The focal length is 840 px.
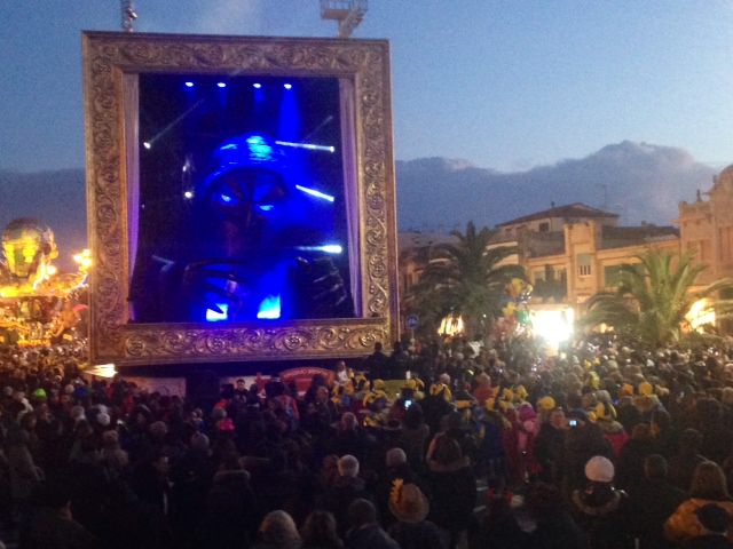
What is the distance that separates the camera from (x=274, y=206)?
21.5 meters

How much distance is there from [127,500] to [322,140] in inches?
664

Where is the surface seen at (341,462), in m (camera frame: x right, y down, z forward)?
(-0.18, 1.39, 6.17)

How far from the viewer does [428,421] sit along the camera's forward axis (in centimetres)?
976

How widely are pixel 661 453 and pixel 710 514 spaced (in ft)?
8.49

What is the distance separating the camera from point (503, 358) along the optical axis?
19.4 meters

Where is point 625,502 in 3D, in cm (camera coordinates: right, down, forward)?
(179, 158, 579)

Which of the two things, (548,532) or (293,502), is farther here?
(293,502)

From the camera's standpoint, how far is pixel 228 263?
21141 millimetres

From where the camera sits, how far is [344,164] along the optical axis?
22250 millimetres

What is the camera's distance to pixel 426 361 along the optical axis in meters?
17.4

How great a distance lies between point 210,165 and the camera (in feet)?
69.5

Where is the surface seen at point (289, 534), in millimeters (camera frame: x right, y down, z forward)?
(-423, 1424, 4582)

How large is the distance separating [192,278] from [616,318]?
10971mm

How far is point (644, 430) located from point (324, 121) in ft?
54.3

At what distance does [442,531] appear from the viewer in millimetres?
6598

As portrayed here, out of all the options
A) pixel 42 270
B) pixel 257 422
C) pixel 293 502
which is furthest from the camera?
pixel 42 270

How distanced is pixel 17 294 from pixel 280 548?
2799cm

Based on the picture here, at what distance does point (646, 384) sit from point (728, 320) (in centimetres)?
1975

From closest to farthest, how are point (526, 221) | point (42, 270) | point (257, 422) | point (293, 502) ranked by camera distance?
point (293, 502)
point (257, 422)
point (42, 270)
point (526, 221)

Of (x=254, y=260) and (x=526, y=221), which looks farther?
(x=526, y=221)

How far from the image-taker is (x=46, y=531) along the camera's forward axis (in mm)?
5184

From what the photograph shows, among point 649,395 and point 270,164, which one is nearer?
point 649,395
